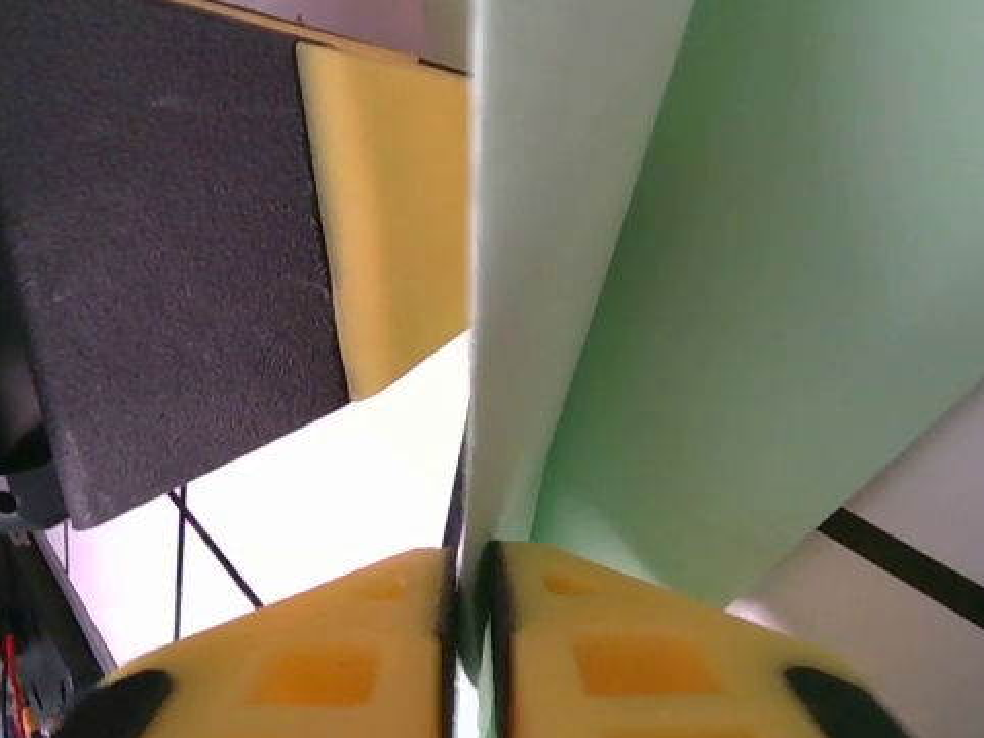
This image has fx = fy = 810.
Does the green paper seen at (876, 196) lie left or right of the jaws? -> right
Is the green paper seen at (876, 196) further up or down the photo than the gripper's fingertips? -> up
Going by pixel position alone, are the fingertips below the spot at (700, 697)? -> no
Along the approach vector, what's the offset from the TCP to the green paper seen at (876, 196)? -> roughly 7 mm
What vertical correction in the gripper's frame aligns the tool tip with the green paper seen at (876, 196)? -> up 45 mm
